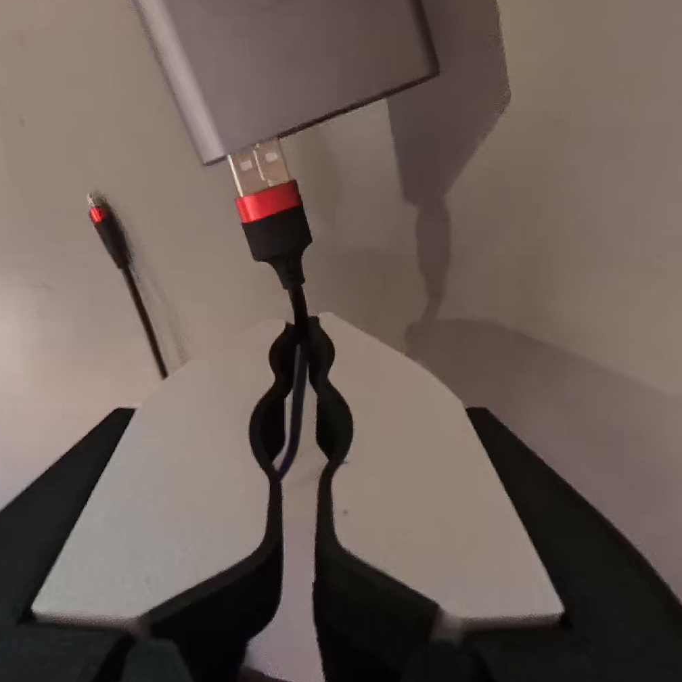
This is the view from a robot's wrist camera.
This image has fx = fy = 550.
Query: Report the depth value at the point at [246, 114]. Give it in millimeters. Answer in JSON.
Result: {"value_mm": 114}
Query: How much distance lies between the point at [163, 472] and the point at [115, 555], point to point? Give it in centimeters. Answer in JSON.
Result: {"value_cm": 1.5}
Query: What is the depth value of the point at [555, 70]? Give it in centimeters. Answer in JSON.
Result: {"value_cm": 13.4}
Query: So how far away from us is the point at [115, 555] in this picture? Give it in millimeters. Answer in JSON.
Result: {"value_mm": 67}
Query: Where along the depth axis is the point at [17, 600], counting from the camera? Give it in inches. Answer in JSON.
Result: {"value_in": 2.4}
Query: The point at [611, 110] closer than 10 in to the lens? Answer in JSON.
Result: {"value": true}
